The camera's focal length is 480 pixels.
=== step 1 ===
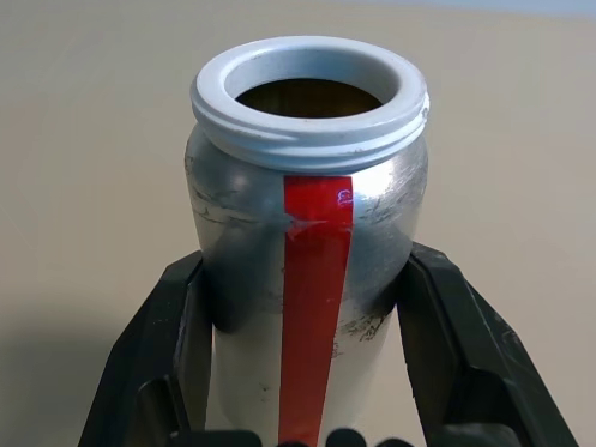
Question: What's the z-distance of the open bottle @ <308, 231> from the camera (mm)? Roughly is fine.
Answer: 83 millimeters

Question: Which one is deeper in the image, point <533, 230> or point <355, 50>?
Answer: point <533, 230>

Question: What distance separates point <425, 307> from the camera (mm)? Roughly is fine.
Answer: 96 millimeters

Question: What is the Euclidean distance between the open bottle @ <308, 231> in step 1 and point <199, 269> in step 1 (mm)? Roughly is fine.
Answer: 35 millimeters

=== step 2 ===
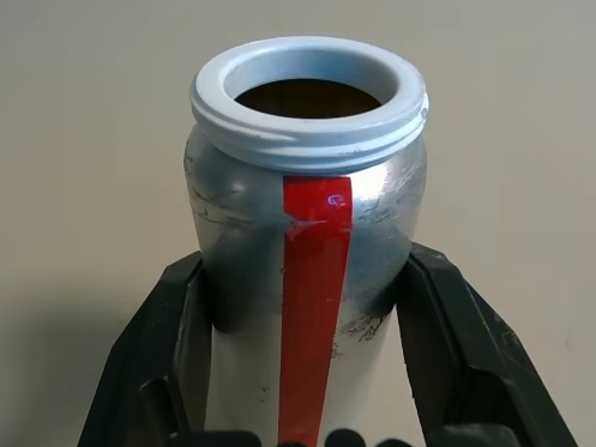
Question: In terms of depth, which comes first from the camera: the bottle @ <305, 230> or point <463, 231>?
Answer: the bottle @ <305, 230>

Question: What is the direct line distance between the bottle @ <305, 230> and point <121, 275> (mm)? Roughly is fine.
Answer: 154 millimeters

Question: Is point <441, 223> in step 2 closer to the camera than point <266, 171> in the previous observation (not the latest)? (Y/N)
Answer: N

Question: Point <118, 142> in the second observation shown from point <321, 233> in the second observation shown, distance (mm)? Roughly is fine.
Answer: 245 millimeters

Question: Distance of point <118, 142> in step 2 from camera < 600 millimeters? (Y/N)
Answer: Y

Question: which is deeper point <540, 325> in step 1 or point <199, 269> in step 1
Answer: point <540, 325> in step 1

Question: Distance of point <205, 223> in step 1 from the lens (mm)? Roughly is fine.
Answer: 93 millimeters

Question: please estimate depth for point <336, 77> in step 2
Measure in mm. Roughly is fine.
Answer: 105 millimeters

